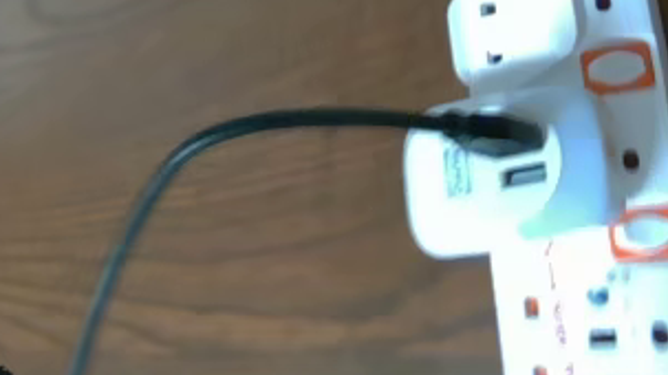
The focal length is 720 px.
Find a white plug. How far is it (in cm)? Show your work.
Pixel: (516, 12)
Opposite edges: (451, 30), (581, 24)
Size in the image = √((581 - 451)² + (30 - 24)²) = 130 px
Actual size ≈ 4.7 cm
Distance = focal length × actual size / size in the image = 720 × 4.7 / 130 = 26.0 cm
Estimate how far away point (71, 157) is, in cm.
46.4
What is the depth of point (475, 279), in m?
0.281
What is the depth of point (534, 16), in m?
0.245
